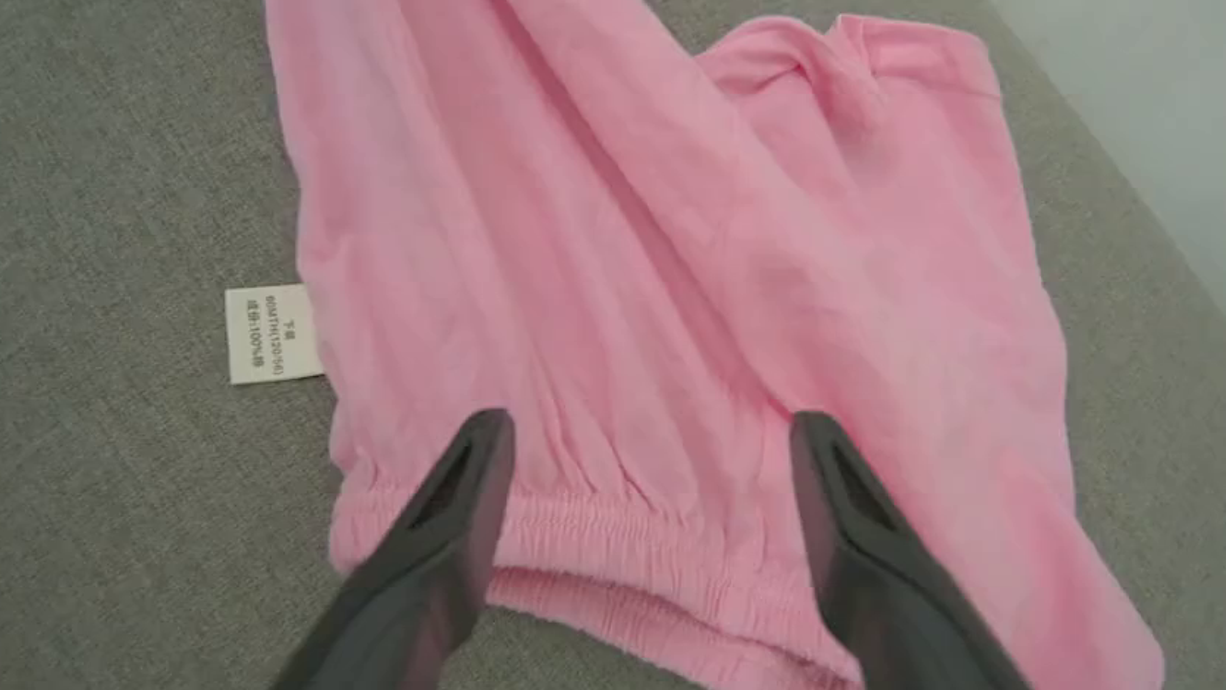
Prompt: Give me the width of the white label seen at x=270, y=313, please. Report lengths in millimeters.
Response: 22mm

Prompt: what's the real distance the white label seen at x=270, y=313 to the garment seen at x=649, y=242
[A] 67mm [B] 173mm [C] 108mm [D] 278mm
Response: C

Prompt: Guess how far the garment seen at x=649, y=242 is from the lens.
[A] 119mm [B] 220mm [C] 406mm [D] 64mm
Response: B

